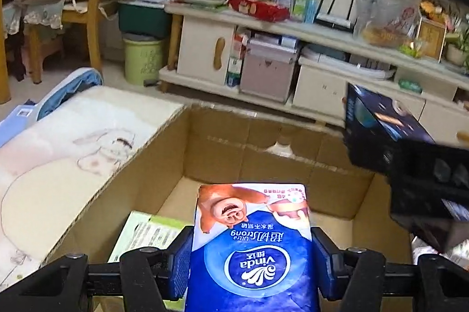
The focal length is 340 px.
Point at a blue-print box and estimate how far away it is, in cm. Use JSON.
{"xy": [250, 270], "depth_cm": 11.5}
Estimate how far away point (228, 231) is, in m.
0.13
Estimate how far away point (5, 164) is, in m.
0.34
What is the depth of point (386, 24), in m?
1.15
